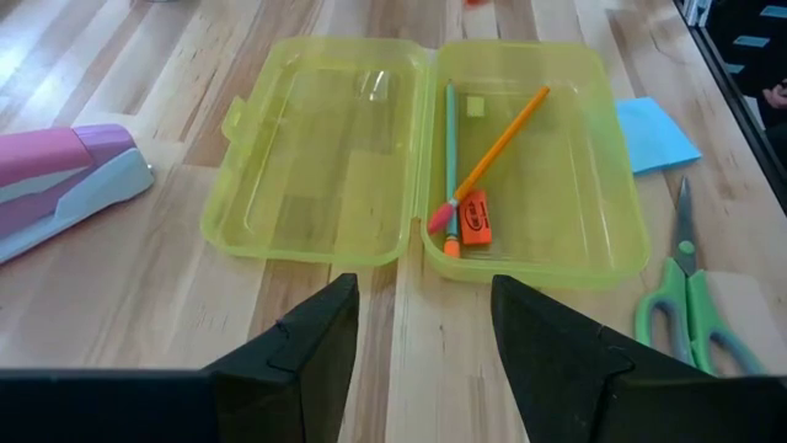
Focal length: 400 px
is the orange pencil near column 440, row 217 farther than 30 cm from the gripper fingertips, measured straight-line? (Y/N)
N

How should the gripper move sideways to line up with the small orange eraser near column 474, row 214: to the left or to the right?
right

